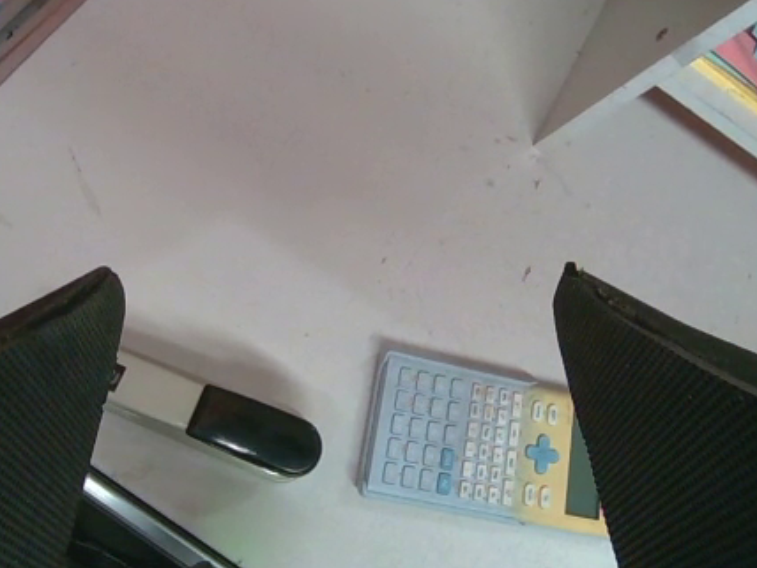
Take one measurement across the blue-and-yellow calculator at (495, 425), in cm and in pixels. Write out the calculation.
True size ~ 7.9 cm
Endpoints: (479, 516), (504, 375)
Size in pixels = sqrt((504 - 479)**2 + (516 - 375)**2) = 143 px
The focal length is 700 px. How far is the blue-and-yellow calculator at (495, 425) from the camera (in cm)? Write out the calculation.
Depth = focal length * true size / size in pixels = 700 * 7.9 / 143 = 38.7 cm
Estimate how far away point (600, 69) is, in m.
0.440
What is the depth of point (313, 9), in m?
0.465
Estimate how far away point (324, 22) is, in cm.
46.4
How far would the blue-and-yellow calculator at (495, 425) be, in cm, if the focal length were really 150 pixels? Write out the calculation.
Depth = focal length * true size / size in pixels = 150 * 7.9 / 143 = 8.3 cm
